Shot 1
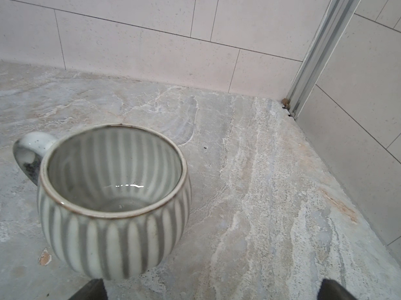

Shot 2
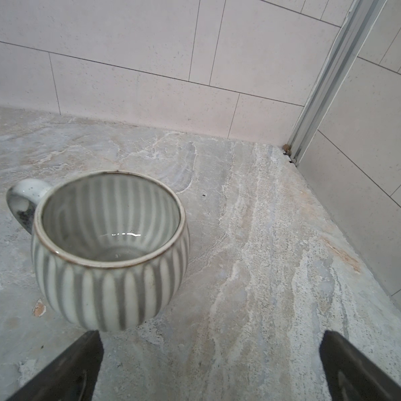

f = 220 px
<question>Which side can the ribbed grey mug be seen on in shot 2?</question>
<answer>Left.</answer>
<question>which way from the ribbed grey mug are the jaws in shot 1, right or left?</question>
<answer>Right.</answer>
